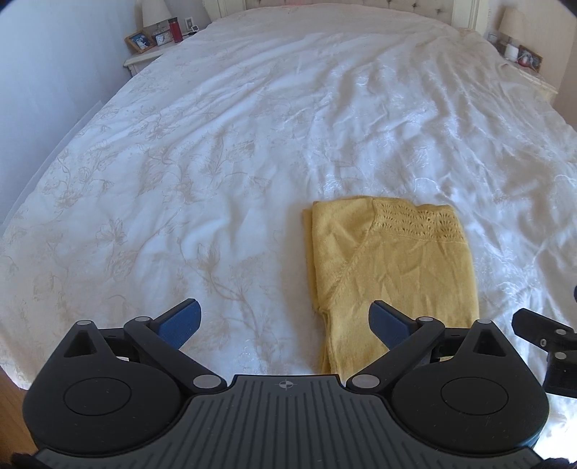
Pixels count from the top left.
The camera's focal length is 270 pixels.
What is the depth value of the point at (446, 381)? Answer: Roughly 53mm.
The point at (447, 66) vs the point at (331, 244): is the first one nearer the camera? Write 1 for yes and 0 for no. Answer: 0
Please report the distance between the lens and the point at (225, 117). Answer: Maybe 499mm.
Can you tell how far the point at (167, 96) is from the camera? Answer: Estimated at 592mm.
Is the point at (464, 82) or is the point at (193, 147) the farther one from the camera? Answer: The point at (464, 82) lies farther out.
If you measured straight from the point at (193, 147) to the point at (167, 96) with a ruler, what would you get? Answer: 288mm
